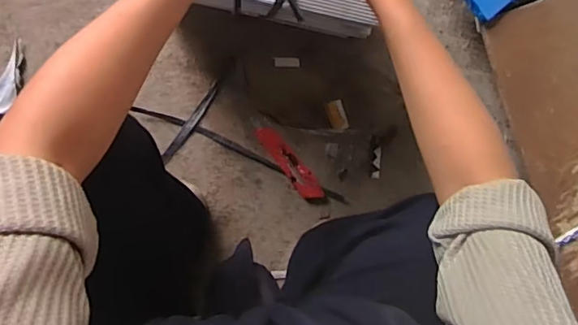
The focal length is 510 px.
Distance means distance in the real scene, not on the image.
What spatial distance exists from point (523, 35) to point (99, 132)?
2.065ft

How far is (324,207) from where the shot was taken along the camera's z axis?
76.6 centimetres

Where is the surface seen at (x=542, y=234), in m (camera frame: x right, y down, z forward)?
(0.170, 0.048, 0.344)

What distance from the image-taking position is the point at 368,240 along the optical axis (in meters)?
0.507

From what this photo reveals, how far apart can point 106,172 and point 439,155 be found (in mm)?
367

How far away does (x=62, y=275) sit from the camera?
10.24 inches

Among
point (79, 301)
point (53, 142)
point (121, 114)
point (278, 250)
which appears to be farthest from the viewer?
point (278, 250)

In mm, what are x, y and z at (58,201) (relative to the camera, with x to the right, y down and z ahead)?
(-123, 21, 274)

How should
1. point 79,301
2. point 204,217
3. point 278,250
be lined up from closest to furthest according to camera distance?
point 79,301 < point 204,217 < point 278,250

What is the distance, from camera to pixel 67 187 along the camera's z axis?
0.286 m

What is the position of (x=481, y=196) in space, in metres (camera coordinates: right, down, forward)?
(0.134, 0.023, 0.358)

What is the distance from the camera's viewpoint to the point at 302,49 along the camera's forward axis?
744 mm

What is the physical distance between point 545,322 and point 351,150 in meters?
0.499

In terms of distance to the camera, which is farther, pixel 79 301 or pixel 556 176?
pixel 556 176

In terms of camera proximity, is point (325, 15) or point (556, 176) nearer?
point (325, 15)

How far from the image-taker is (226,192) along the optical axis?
74.0cm

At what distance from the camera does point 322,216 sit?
76.6 centimetres

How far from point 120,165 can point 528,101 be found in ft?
1.884

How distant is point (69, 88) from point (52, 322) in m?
0.145

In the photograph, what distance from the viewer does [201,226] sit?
67.4 cm

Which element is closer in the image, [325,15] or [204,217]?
[325,15]

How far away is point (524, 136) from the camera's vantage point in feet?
2.474

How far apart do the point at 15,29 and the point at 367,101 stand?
0.493 metres
